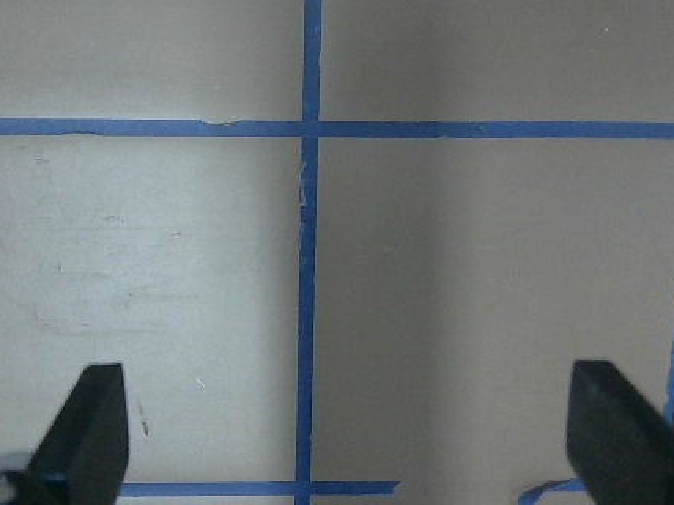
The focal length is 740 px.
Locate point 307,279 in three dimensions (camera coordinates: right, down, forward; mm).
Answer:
(-18, 16, 453)

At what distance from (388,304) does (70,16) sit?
0.252m

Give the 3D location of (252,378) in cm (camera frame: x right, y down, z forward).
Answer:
(-5.3, 7.9, 46.9)

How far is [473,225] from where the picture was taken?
0.452 metres

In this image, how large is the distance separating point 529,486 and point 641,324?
0.130 m

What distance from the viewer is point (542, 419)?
19.43 inches

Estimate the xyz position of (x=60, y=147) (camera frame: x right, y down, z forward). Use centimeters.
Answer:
(-16.0, -6.1, 41.7)

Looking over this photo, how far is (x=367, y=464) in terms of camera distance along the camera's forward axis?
49.3 centimetres

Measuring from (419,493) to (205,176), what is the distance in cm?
25.3

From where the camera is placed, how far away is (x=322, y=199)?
43.9 centimetres

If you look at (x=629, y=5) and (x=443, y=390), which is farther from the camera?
(x=443, y=390)

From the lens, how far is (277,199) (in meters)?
0.437

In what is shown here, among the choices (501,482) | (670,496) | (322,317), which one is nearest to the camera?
(670,496)

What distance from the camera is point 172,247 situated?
440 mm

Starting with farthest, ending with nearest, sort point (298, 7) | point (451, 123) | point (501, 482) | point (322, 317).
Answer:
point (501, 482), point (322, 317), point (451, 123), point (298, 7)

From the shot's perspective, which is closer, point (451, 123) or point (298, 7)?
point (298, 7)

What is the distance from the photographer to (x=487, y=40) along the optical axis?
0.420 meters

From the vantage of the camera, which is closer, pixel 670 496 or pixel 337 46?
pixel 670 496

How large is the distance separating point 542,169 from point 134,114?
0.242m

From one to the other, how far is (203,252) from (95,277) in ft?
0.223

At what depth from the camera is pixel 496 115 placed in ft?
1.421

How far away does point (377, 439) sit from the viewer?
48.8 cm

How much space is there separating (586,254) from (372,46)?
7.24 inches
